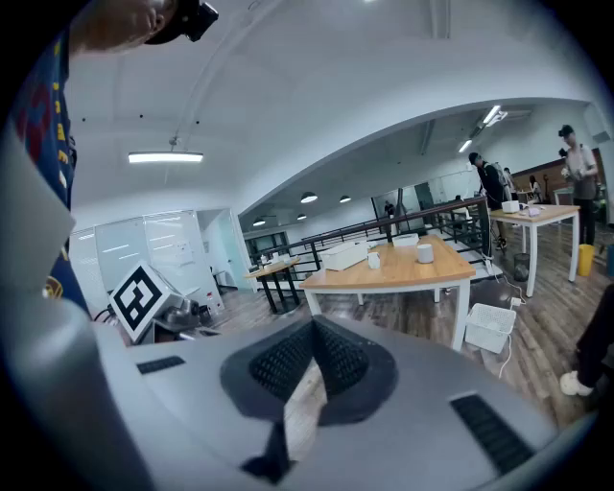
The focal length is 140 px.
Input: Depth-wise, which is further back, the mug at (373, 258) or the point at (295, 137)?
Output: point at (295, 137)
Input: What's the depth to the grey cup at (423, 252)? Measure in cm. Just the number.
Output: 67.4
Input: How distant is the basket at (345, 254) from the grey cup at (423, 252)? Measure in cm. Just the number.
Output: 52.1
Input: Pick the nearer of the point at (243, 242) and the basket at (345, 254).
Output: basket at (345, 254)
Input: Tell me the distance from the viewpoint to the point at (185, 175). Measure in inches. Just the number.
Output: 97.5
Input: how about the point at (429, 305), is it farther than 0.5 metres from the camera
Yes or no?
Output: yes
